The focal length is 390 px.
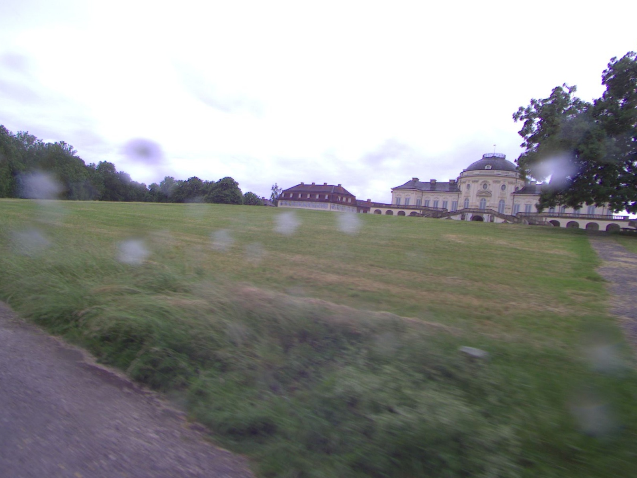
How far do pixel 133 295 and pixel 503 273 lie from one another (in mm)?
9878

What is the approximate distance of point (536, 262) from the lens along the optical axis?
14.0m

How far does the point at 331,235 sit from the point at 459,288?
10.8 metres

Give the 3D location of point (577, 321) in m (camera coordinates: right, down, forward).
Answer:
(4.36, 1.34, 6.68)

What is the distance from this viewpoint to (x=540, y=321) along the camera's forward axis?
256 inches

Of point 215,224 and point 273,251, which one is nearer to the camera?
point 273,251

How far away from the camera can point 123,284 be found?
5835mm

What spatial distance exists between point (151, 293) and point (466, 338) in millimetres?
4327

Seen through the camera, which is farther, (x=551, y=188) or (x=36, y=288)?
(x=551, y=188)

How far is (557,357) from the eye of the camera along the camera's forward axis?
4.43m

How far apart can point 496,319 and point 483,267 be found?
632 cm

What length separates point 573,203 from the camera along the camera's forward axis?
3764 cm

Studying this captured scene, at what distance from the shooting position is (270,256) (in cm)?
1192

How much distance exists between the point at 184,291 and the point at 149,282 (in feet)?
1.90

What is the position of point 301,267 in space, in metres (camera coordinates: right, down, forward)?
(-0.47, 0.73, 10.49)

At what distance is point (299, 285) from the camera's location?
26.5ft

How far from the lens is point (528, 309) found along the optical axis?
7484mm

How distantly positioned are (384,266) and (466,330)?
242 inches

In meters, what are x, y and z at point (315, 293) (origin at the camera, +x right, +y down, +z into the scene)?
(-0.06, 0.99, 7.40)

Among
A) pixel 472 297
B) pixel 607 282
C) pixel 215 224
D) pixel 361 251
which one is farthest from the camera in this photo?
pixel 215 224

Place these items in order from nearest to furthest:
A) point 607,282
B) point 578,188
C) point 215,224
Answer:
1. point 607,282
2. point 215,224
3. point 578,188

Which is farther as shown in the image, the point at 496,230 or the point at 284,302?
the point at 496,230

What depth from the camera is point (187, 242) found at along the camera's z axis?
14435mm
